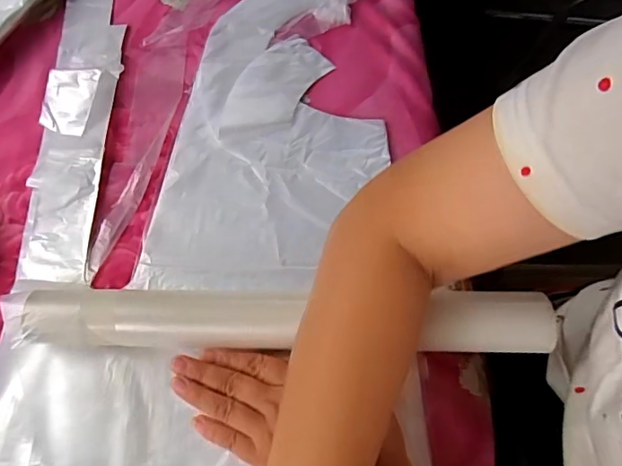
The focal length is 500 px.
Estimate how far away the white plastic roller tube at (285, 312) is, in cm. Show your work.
Edge pixels: (6, 316), (557, 319)
Physical span ≈ 38.9 cm
Span in pixels = √((557 − 6)² + (319 − 316)²) = 551 px
Distance = focal length × physical span / span in pixels = 500 × 38.9 / 551 = 35.3 cm
